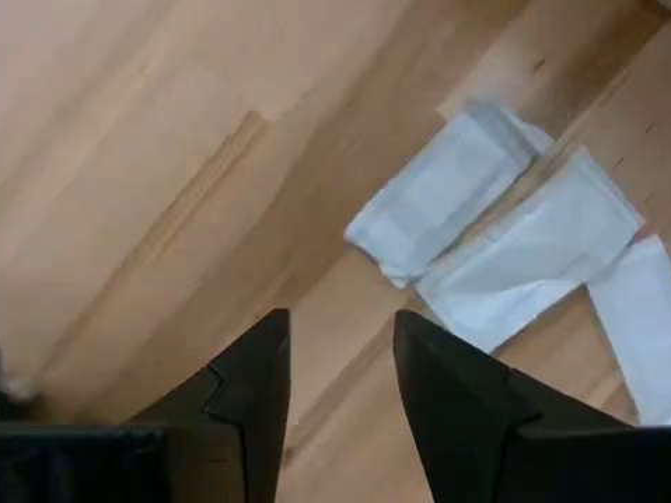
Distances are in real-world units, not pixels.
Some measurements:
Operator: what is distance between the spot at pixel (259, 72) and the spot at pixel (450, 244)
Robot: approximately 4.1 in
Operator: what is distance between the spot at pixel (250, 131) and the spot at pixel (548, 94)
Robot: approximately 4.7 in
Operator: what is distance between the spot at pixel (454, 115) and the spot at pixel (189, 404)
Robot: approximately 6.4 in
